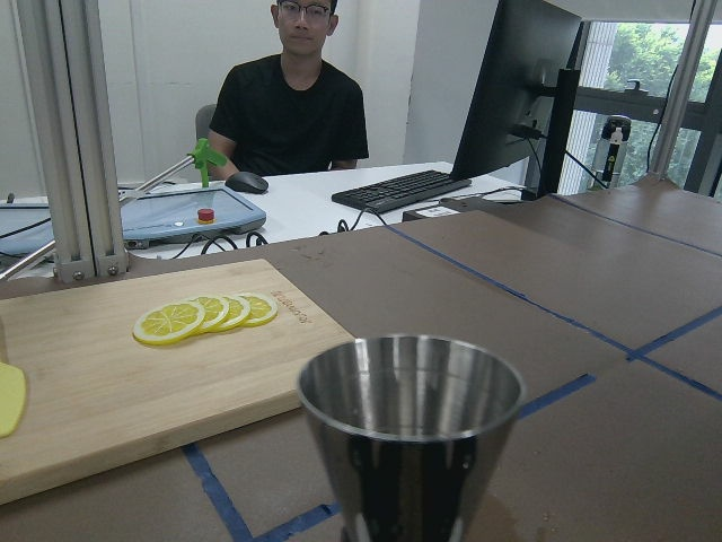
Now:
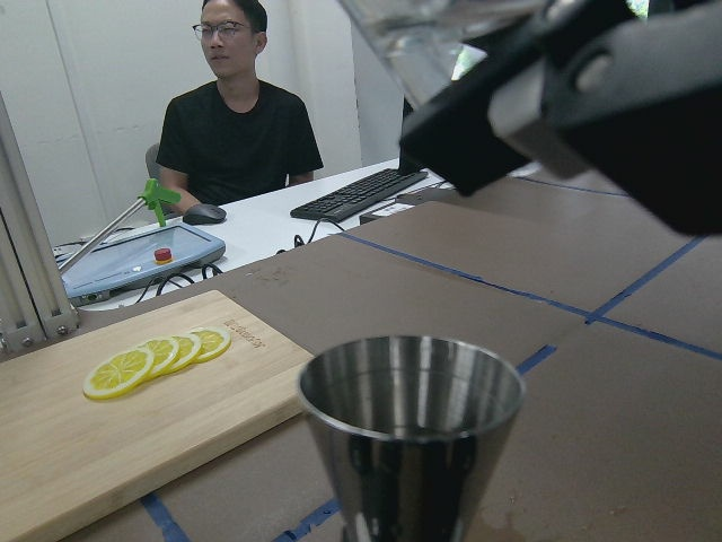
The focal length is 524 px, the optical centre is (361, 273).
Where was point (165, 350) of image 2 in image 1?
[215, 308]
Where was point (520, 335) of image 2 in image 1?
[561, 359]
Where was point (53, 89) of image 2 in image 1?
[117, 34]
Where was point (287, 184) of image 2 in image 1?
[329, 168]
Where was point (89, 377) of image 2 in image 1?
[140, 321]
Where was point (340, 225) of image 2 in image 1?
[382, 217]
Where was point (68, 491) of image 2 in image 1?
[116, 427]
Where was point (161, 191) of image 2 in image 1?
[210, 152]
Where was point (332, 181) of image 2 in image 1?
[375, 172]
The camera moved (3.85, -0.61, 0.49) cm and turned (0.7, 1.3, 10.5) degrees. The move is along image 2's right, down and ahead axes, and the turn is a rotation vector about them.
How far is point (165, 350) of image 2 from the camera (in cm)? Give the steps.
Match in image 1: (215, 308)
Lens distortion: small
Corrected for the turn = (215, 308) rotated by (-0.7, -1.3, -10.5) degrees = (211, 342)
Parallax in x = 211 - 165 = 46 px
Pixels from centre = 211 - 361 = -150 px
Depth = (focal length × move right - pixels from centre × move ahead) / parallax = (524 × 3.85 - (-150) × 0.49) / 46 = (2017.4 - (-73.5)) / 46 = 2090.9 / 46 = 45.5 cm
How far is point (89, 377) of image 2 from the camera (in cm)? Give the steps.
Match in image 1: (140, 321)
Lens distortion: small
Corrected for the turn = (140, 321) rotated by (-0.7, -1.3, -10.5) degrees = (139, 369)
Parallax in x = 139 - 89 = 50 px
Pixels from centre = 139 - 361 = -222 px
Depth = (focal length × move right - pixels from centre × move ahead) / parallax = (524 × 3.85 - (-222) × 0.49) / 50 = (2017.4 - (-108.78)) / 50 = 2126.18 / 50 = 42.5 cm
